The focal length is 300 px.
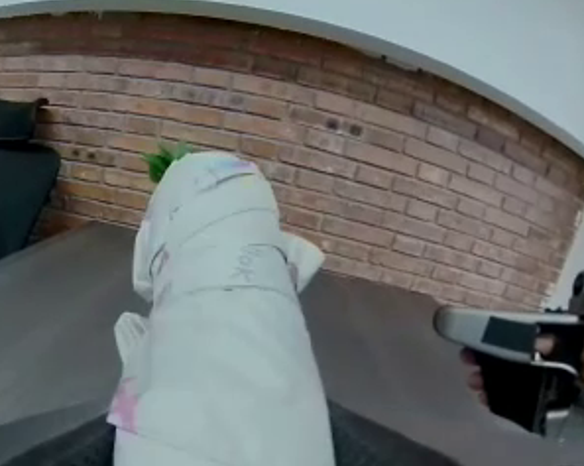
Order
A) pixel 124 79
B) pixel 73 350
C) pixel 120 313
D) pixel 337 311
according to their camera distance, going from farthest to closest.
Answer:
1. pixel 124 79
2. pixel 337 311
3. pixel 120 313
4. pixel 73 350

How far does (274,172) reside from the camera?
0.90 meters

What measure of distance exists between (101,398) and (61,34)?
3.637 feet

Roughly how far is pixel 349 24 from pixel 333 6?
61mm

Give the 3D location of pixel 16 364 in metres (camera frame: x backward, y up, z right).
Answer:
(-0.252, -0.168, -0.341)

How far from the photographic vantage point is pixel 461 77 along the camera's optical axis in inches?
31.19

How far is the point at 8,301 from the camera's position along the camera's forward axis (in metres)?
0.34

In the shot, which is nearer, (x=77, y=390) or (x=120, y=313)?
(x=77, y=390)

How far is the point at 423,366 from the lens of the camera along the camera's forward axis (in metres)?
0.58

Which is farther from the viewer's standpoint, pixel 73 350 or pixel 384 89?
pixel 384 89

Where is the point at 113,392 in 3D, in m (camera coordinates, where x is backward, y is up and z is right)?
(-0.287, -0.196, -0.211)

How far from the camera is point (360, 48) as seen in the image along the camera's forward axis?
797 millimetres

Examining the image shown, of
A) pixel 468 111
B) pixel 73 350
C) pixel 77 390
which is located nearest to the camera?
pixel 77 390

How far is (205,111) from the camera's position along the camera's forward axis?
83.0 cm

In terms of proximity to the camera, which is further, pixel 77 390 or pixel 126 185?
pixel 126 185

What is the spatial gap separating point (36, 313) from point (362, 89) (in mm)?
986

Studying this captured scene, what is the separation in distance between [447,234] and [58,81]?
1412 millimetres

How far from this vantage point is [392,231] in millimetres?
979

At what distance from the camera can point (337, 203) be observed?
0.94 m

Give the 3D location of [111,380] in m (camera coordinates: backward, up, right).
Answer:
(-0.302, -0.189, -0.222)

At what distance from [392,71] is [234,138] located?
0.53 metres

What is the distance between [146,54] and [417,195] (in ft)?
3.15

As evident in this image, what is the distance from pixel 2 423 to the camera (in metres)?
0.18
